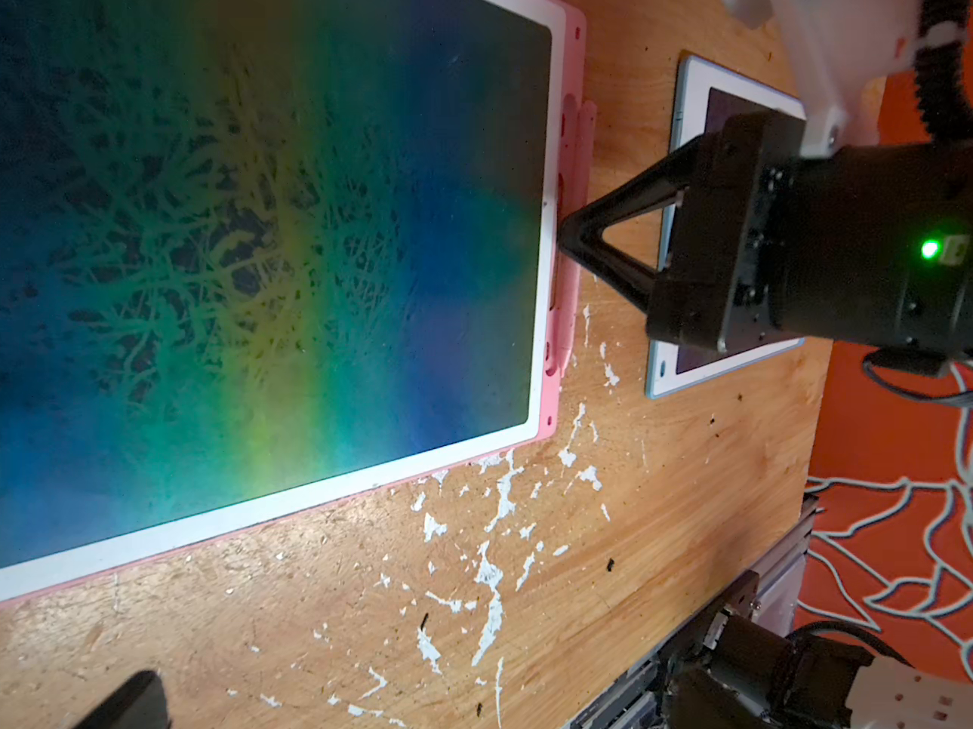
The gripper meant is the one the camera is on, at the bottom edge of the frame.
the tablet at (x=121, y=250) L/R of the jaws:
left
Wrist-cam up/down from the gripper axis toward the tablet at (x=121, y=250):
up
